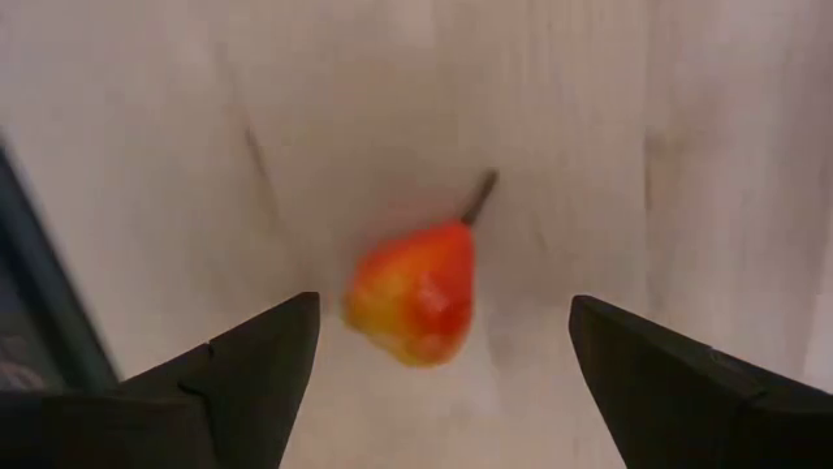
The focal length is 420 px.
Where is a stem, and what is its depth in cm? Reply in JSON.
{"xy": [480, 197], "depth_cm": 10.4}
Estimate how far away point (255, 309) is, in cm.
11.0
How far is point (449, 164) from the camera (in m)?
0.101
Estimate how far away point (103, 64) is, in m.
0.091
